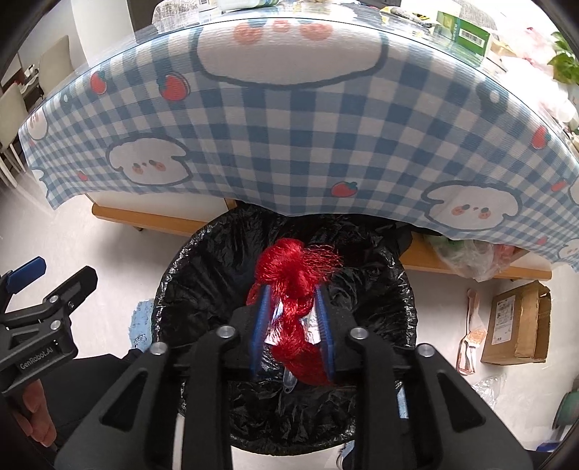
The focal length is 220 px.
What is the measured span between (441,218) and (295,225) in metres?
0.172

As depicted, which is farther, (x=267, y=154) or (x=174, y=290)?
(x=174, y=290)

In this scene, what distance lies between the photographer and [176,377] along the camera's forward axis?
0.199ft

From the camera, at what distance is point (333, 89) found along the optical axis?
0.105 metres

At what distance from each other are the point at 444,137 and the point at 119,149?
283mm

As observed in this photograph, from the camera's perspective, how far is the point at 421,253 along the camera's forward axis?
0.337 metres

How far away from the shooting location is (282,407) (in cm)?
22.3

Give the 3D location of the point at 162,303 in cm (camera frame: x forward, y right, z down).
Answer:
(20.2, -14.3, 7.4)

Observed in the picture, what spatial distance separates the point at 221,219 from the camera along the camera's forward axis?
0.247 m

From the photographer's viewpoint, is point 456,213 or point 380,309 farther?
point 380,309

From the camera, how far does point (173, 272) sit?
219 millimetres

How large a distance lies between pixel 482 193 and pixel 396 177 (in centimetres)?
8.9

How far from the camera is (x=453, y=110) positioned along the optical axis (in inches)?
3.68

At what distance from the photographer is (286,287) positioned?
0.401 feet

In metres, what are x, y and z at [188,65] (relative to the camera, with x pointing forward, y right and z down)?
(0.093, -0.064, -0.102)

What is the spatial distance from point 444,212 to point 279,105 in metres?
0.178

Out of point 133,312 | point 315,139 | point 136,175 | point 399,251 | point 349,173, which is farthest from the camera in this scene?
point 133,312

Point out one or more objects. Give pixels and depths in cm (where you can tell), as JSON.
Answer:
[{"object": "blue checked tablecloth", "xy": [289, 144], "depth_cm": 14.7}, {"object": "trash bin", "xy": [274, 415], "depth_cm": 20.0}, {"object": "cardboard box", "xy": [517, 325]}]
